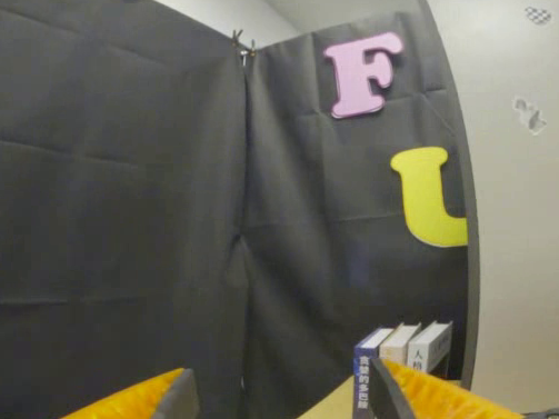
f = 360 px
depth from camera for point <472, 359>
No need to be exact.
About 387 mm from the camera.
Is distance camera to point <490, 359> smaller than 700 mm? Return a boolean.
true
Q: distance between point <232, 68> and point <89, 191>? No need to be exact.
It's about 749 mm.
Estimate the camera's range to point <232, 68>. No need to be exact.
Depth: 1200 mm.
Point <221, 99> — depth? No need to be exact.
Point <221, 99> sits about 1130 mm away.
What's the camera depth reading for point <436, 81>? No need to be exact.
About 890 mm.
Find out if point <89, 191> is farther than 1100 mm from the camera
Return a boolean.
false
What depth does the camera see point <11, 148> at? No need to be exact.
Somewhere near 608 mm.
